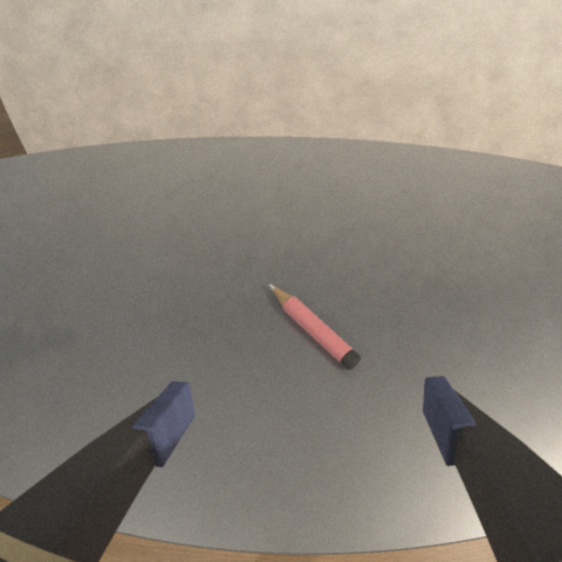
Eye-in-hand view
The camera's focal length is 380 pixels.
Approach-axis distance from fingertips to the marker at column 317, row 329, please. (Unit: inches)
9.4 inches

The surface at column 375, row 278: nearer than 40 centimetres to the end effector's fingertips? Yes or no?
yes

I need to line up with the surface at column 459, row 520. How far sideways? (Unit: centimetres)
right by 12.0 centimetres

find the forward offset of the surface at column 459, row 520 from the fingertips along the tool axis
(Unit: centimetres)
13.0 centimetres

